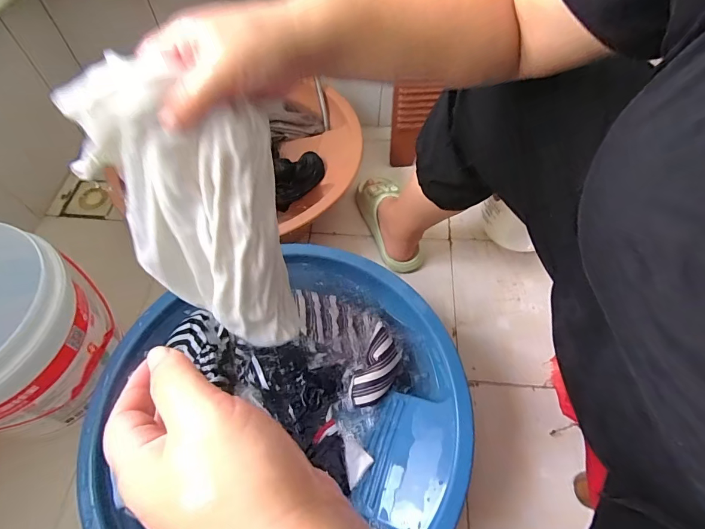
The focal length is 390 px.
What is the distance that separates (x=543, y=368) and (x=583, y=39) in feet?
1.837

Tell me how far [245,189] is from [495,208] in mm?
576

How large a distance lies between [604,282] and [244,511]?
0.201 meters

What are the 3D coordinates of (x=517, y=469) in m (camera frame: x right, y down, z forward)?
(0.263, 0.326, 0.621)

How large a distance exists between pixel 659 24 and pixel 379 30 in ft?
0.538

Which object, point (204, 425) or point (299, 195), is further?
point (299, 195)

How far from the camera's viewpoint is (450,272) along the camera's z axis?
79.1cm

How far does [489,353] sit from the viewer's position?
70.0cm

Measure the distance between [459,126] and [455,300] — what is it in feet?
1.250

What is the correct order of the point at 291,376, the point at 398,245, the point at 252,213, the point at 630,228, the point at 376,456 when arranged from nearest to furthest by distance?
the point at 630,228 → the point at 252,213 → the point at 376,456 → the point at 291,376 → the point at 398,245

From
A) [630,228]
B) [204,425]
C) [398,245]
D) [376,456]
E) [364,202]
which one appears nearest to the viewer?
[204,425]

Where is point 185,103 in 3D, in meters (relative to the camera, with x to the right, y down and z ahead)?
(-0.106, -0.103, 0.249)

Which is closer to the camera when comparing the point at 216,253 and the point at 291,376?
the point at 216,253

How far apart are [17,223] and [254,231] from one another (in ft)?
2.630

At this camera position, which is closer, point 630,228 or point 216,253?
point 630,228

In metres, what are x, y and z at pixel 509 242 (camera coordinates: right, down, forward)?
(0.317, -0.045, 0.790)

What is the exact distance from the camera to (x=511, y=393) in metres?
0.663

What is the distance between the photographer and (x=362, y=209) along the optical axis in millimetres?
842

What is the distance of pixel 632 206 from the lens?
18.9cm

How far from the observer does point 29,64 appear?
756 millimetres

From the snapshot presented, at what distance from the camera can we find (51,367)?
531mm

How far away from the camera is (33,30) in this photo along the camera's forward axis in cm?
76.1

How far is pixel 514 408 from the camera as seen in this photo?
65.0cm
